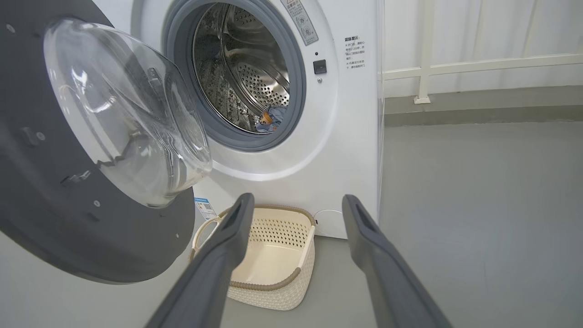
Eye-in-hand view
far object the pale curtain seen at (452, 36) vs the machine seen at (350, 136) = pale curtain
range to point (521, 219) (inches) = 20.8
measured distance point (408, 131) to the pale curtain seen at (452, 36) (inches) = 16.9
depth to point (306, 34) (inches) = 14.0
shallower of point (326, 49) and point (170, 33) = point (326, 49)
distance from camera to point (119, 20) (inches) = 16.9
